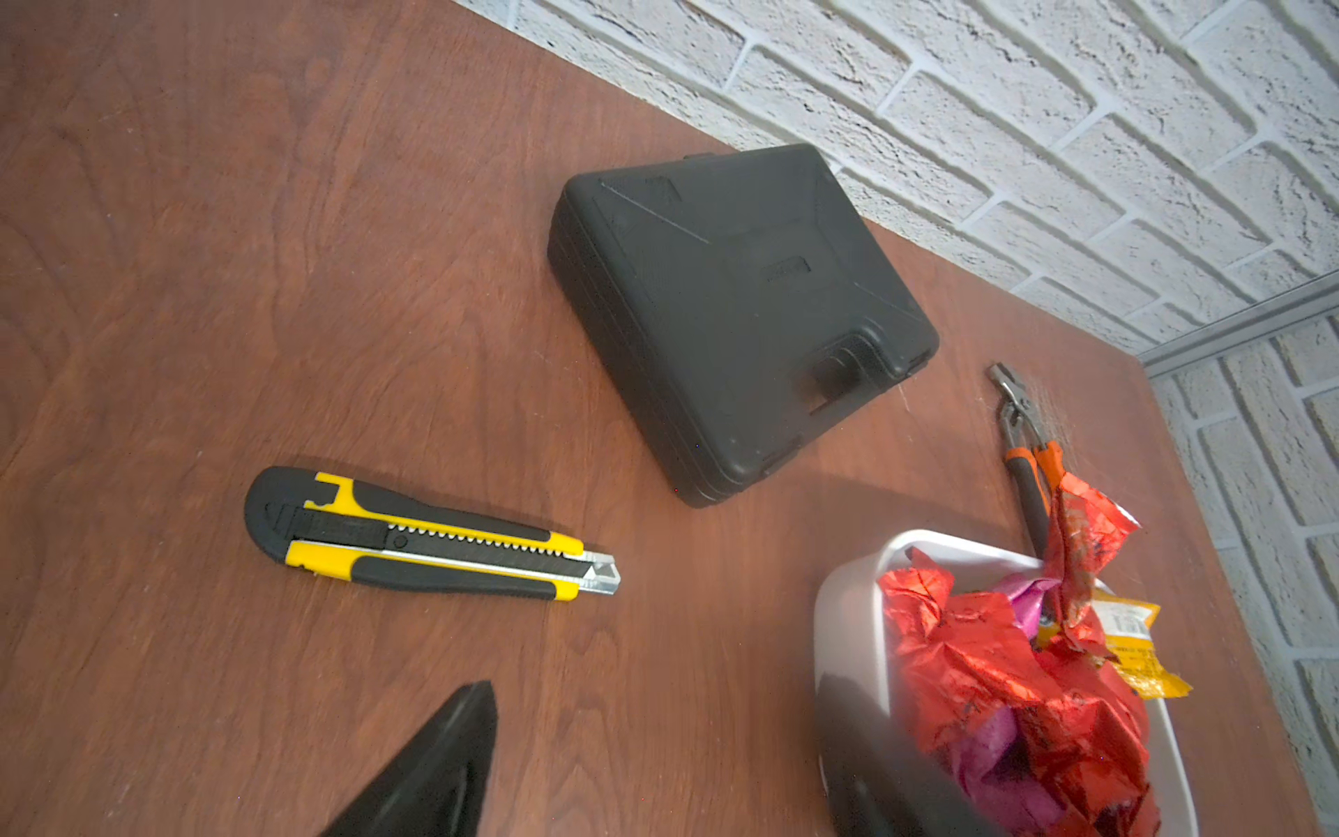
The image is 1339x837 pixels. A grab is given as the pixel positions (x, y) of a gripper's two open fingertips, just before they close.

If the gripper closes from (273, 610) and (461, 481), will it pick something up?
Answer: Yes

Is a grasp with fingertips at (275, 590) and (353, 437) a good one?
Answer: No

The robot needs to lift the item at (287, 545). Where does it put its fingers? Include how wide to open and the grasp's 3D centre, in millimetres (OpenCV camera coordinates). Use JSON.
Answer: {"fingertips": [[430, 625], [472, 494]], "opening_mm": 60, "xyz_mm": [-101, 58, 228]}

